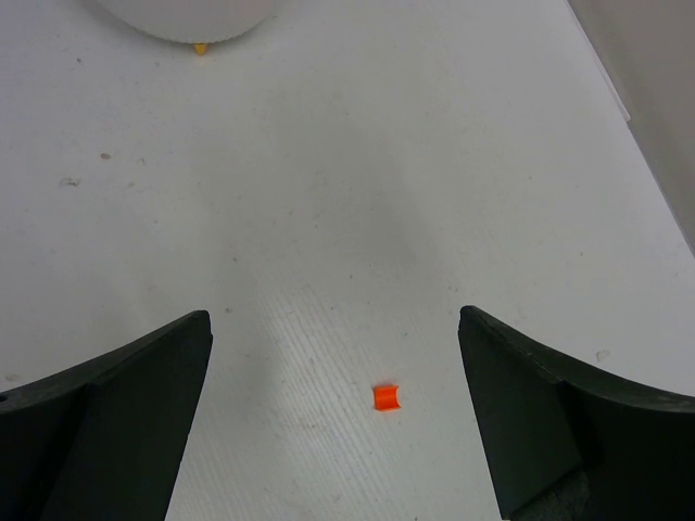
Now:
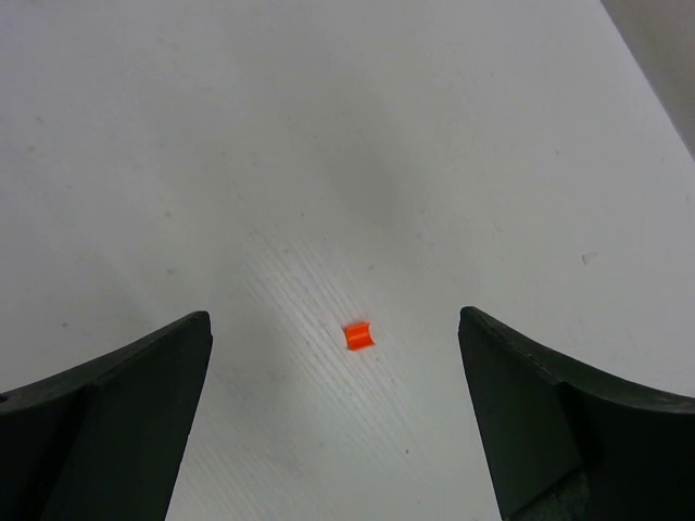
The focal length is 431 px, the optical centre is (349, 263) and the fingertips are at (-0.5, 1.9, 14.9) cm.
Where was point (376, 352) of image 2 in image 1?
[399, 416]
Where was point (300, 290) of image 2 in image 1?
[339, 346]
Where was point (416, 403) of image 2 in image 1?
[430, 471]
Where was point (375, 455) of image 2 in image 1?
[385, 517]
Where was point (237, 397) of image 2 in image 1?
[267, 438]
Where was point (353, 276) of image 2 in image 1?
[388, 340]
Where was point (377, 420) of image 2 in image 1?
[392, 482]
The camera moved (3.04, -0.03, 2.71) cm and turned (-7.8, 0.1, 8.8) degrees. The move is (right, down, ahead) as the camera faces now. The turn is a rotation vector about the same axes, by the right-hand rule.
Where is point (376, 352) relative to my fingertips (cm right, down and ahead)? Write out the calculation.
Same point in image 1: (399, 416)
Lens distortion: small
With the camera's turn undone = (399, 416) rotated by (7.8, -0.1, -8.8) degrees = (414, 344)
Shift in x = 414 - 376 = 38 px
Pixels from centre = 414 - 349 = 65 px
Depth = (focal length * move right - pixels from centre * move ahead) / shift = (431 * 3.04 - 65 * 2.71) / 38 = (1310.24 - 176.15) / 38 = 1134.09 / 38 = 29.8 cm
Right of the camera = (x - centre x) * depth / focal length = (376 - 349) * 29.8 / 431 = 1.9 cm
Down from the camera = (y - centre y) * depth / focal length = (352 - 263) * 29.8 / 431 = 6.2 cm
From the fingertips = (right, down, depth) - fingertips = (1.9, 6.2, 29.8) - (-0.5, 1.9, 14.9) = (2.4, 4.3, 14.9) cm
Between the fingers? no
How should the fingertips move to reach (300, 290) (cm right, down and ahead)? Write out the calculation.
Same point in image 1: (339, 346)
Lens distortion: small
With the camera's turn undone = (339, 346) rotated by (7.8, -0.1, -8.8) degrees = (347, 287)
Shift in x = 347 - 300 = 47 px
Pixels from centre = 347 - 349 = -2 px
Depth = (focal length * move right - pixels from centre * move ahead) / shift = (431 * 3.04 - (-2) * 2.71) / 47 = (1310.24 - (-5.42)) / 47 = 1315.66 / 47 = 28.0 cm
Right of the camera = (x - centre x) * depth / focal length = (300 - 349) * 28.0 / 431 = -3.2 cm
Down from the camera = (y - centre y) * depth / focal length = (290 - 263) * 28.0 / 431 = 1.8 cm
From the fingertips = (right, down, depth) - fingertips = (-3.2, 1.8, 28.0) - (-0.5, 1.9, 14.9) = (-2.7, -0.1, 13.1) cm
Between the fingers? no
